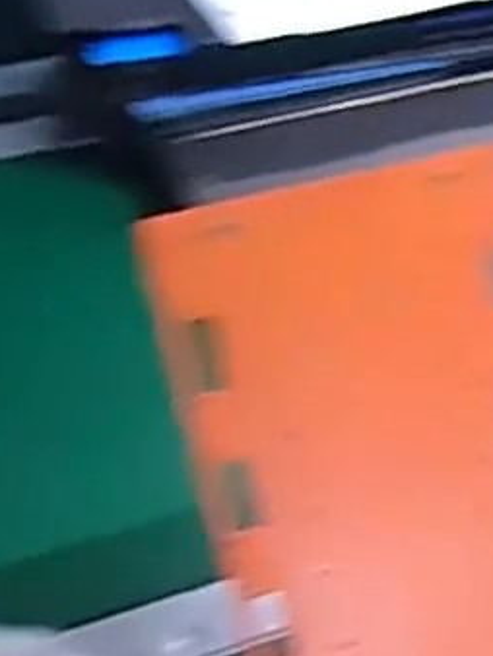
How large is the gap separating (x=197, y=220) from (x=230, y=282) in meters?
0.03

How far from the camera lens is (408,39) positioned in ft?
2.65

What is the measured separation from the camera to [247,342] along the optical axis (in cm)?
45.7

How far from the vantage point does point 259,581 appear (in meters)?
0.47

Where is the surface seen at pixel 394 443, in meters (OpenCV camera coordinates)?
(0.066, 0.052, 0.488)

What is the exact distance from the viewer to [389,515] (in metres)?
0.49

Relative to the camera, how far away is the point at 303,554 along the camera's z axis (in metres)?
0.48

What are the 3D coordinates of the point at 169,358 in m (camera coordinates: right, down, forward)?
(-0.029, 0.012, 0.440)

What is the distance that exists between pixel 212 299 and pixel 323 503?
0.10 m

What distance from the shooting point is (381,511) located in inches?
19.19

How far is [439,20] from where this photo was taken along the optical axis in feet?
2.64

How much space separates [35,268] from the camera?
93.2 cm

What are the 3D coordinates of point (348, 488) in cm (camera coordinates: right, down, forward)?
(4.5, 7.1, 48.3)

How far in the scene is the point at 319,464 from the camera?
1.568 ft
